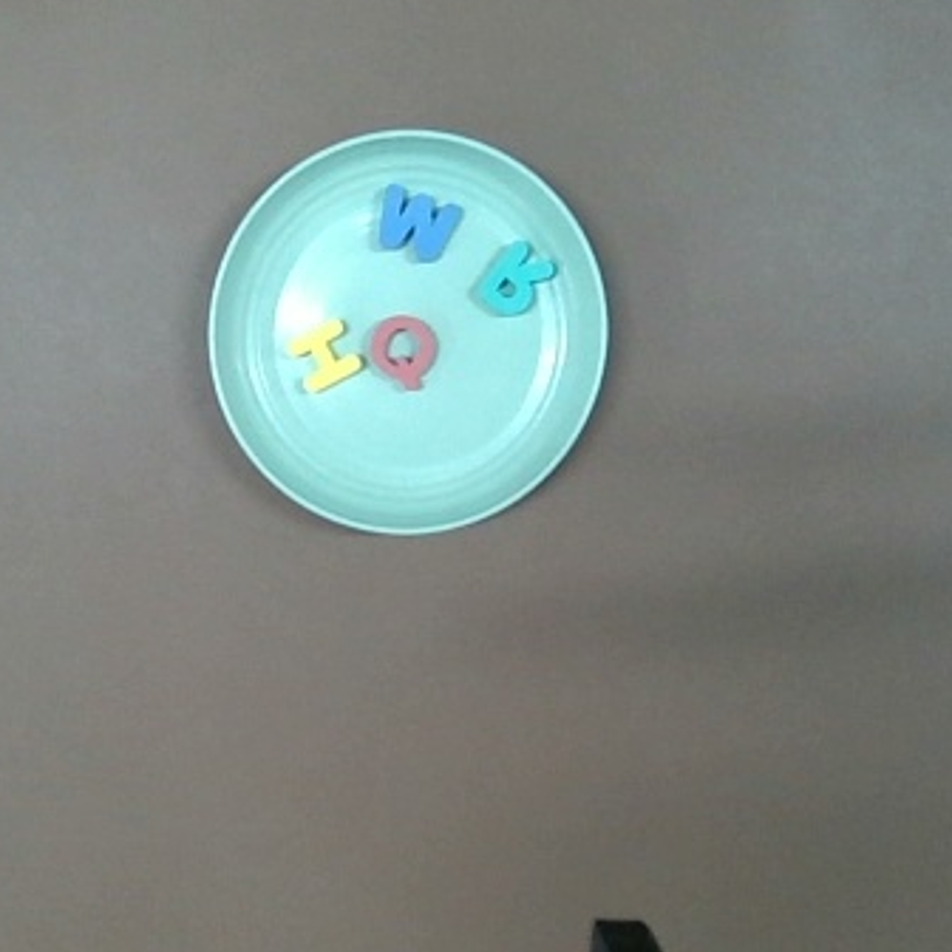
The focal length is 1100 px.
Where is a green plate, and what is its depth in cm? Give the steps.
Position in the image: (443, 446)
Edge pixels: (408, 131), (408, 534)
Size in pixels = 534 - 131 = 403 px
True size ≈ 20.0 cm
Depth = focal length * true size / size in pixels = 1100 * 20.0 / 403 = 54.6 cm
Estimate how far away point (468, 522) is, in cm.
56.3
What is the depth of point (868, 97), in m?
0.543
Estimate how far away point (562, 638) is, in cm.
60.1
